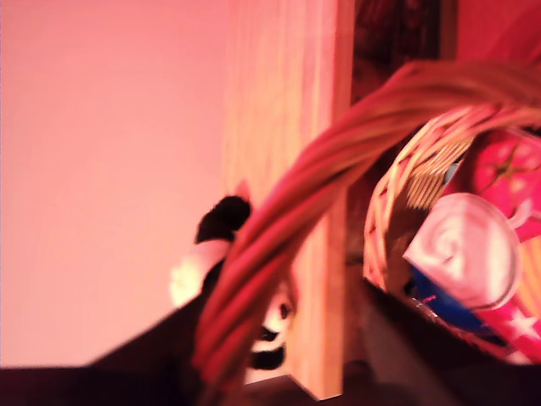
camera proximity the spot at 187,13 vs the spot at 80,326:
spot at 80,326
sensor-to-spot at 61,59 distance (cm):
54.5
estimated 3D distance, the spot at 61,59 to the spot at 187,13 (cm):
20.9
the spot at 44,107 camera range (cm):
52.6
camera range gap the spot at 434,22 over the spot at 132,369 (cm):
26.9
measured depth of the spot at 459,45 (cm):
33.4
